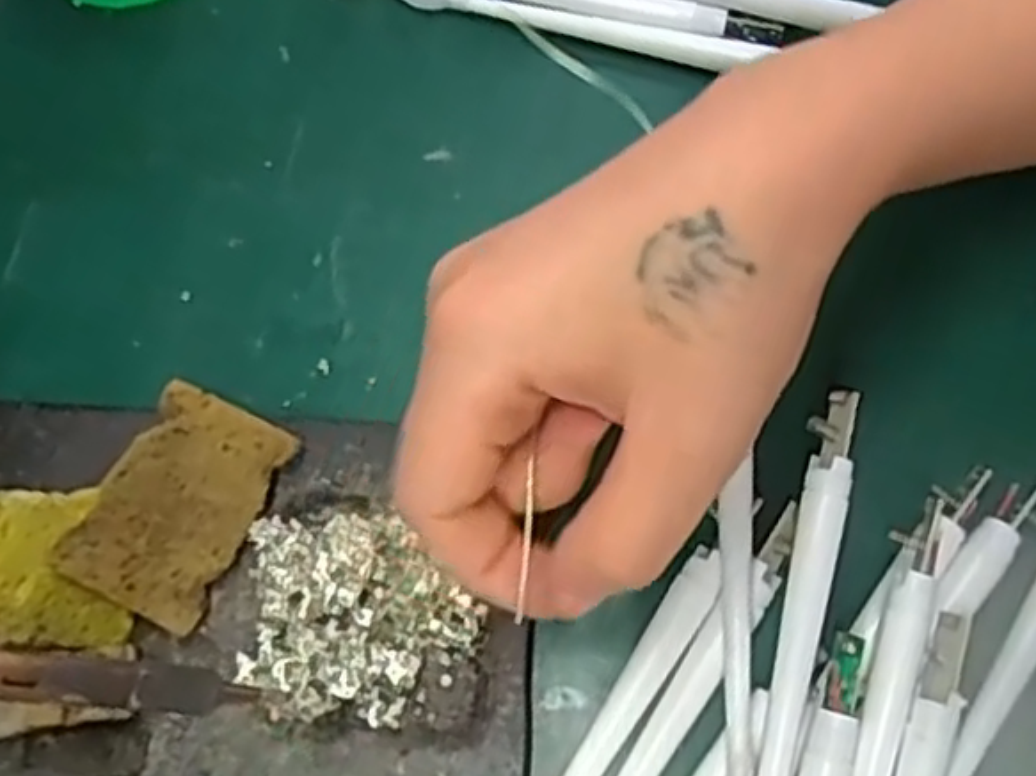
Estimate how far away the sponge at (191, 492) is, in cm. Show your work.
Opposite edges: (232, 404), (115, 604)
Physical span ~ 6.0 cm
Span in the image = sqrt((232 - 115)**2 + (604 - 404)**2) = 232 px
Focal length ~ 1070 px
Depth = focal length * physical span / span in the image = 1070 * 6.0 / 232 = 27.7 cm
